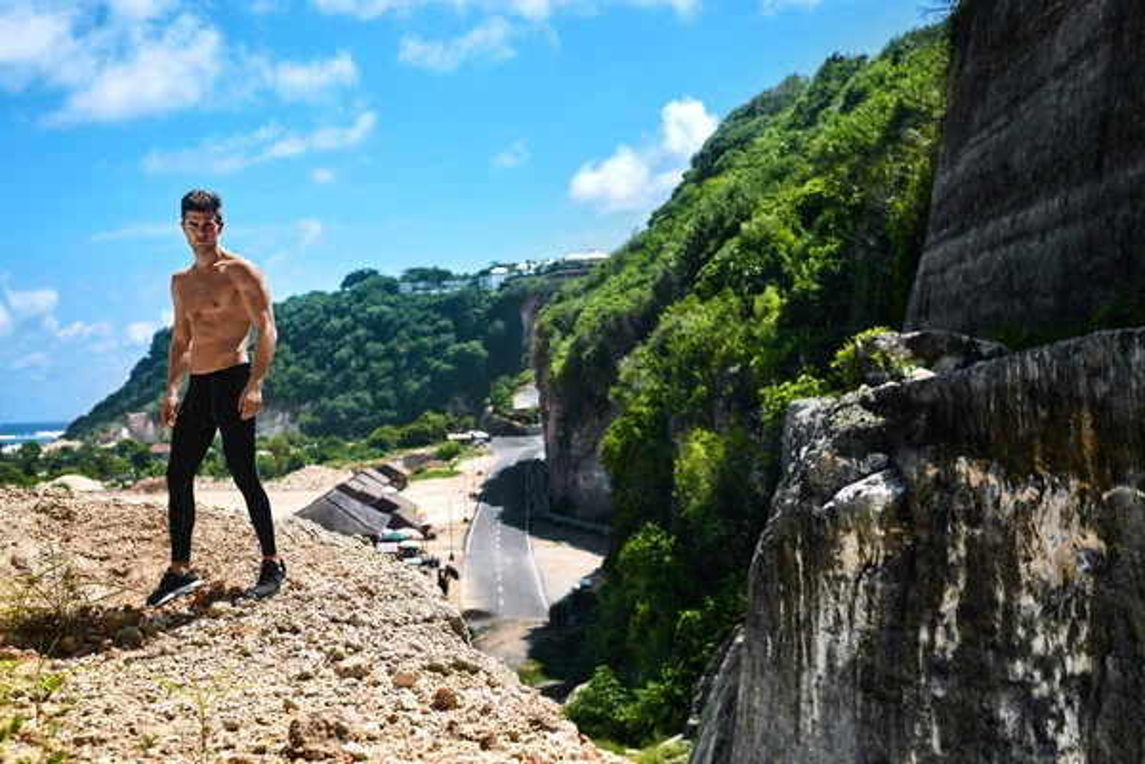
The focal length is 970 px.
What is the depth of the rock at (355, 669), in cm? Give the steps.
Opposite edges: (335, 667), (371, 670)
Real size ≈ 19.8 cm
Apparent size = sqrt((371 - 335)^2 + (670 - 667)^2) = 36 px
Depth = focal length * real size / apparent size = 970 * 19.8 / 36 = 533.5 cm
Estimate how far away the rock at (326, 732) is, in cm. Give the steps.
Opposite edges: (287, 736), (356, 736)
Real size ≈ 29.2 cm
Apparent size = 356 - 287 = 69 px
Depth = focal length * real size / apparent size = 970 * 29.2 / 69 = 410.5 cm
